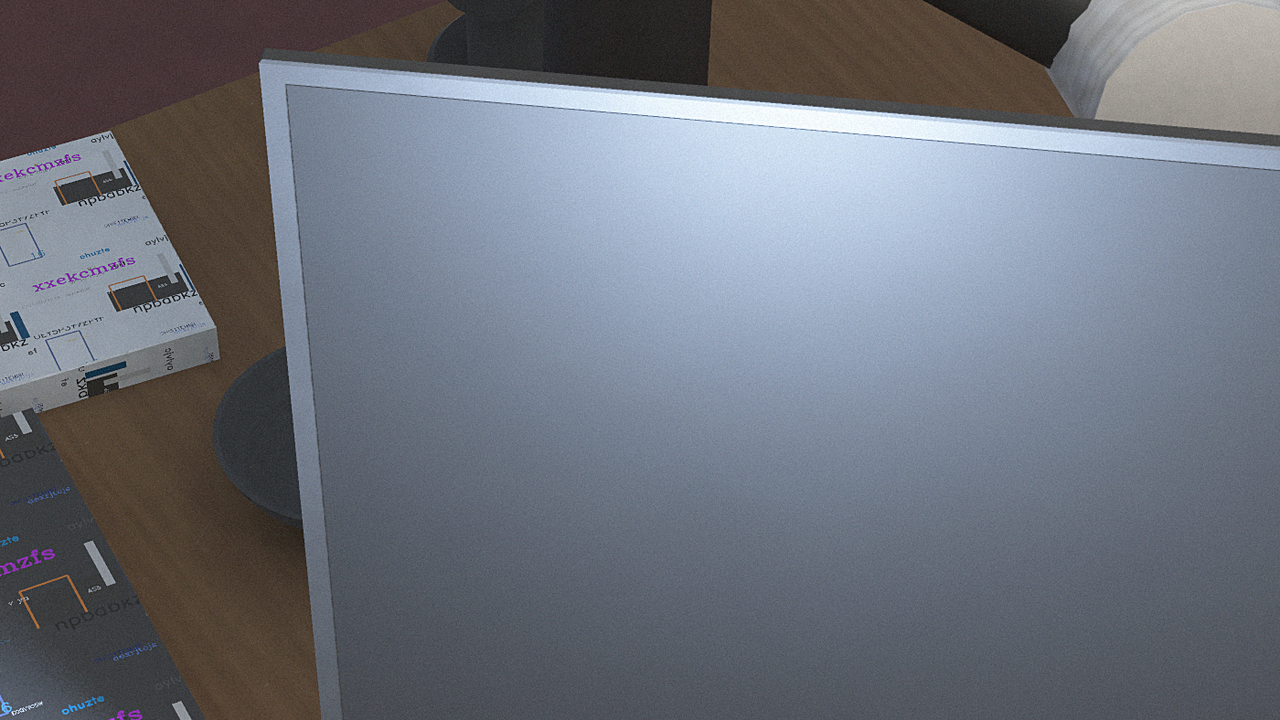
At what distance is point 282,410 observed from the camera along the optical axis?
1944 mm

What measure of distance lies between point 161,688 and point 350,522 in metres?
0.296

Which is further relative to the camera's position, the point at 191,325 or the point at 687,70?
the point at 191,325

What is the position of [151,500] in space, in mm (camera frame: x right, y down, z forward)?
(-228, 65, 1923)

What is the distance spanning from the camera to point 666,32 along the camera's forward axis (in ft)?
5.086

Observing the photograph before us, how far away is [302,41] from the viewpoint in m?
3.136

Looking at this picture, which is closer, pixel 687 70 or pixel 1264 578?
pixel 1264 578

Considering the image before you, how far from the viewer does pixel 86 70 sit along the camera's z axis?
311.3 centimetres

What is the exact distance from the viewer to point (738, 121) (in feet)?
4.489

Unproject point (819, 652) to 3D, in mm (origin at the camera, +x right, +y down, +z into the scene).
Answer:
(67, 109, 1536)

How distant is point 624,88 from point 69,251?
2.319 ft

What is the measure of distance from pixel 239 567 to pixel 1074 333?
594 millimetres

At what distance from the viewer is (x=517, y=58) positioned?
207.2 cm

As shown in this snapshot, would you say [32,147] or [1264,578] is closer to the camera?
[1264,578]

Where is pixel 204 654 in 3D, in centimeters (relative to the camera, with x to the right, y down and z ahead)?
(-19.6, 13.2, 185.1)

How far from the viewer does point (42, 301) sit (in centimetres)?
199.3

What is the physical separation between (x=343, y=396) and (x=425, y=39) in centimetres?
71.5

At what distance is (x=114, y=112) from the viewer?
10.093ft

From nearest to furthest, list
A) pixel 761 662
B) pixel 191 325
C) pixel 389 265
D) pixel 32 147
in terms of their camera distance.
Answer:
pixel 389 265, pixel 761 662, pixel 191 325, pixel 32 147

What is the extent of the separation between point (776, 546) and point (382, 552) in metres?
0.149

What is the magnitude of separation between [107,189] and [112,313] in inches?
3.66

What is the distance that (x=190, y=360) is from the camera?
6.514 feet

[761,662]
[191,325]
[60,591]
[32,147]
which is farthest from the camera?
[32,147]
